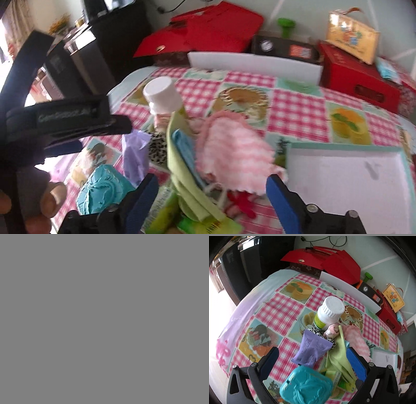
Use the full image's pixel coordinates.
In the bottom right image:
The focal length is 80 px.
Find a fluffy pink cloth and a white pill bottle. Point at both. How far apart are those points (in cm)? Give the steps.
Fluffy pink cloth: at (356, 339), depth ≈ 22.1 cm
White pill bottle: at (329, 313), depth ≈ 16.4 cm
Difference across the image ≈ 12.6 cm
Depth difference = 22.1 - 16.4 = 5.7 cm
Distance = √(difference across the image² + depth difference²) = √(12.6² + 5.7²) = 13.8 cm
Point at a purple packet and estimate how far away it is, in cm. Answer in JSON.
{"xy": [312, 349], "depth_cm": 15.7}
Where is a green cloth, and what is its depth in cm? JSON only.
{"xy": [337, 357], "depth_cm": 16.8}
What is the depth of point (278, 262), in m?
0.402
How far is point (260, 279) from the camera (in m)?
0.513
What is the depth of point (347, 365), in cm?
15.1
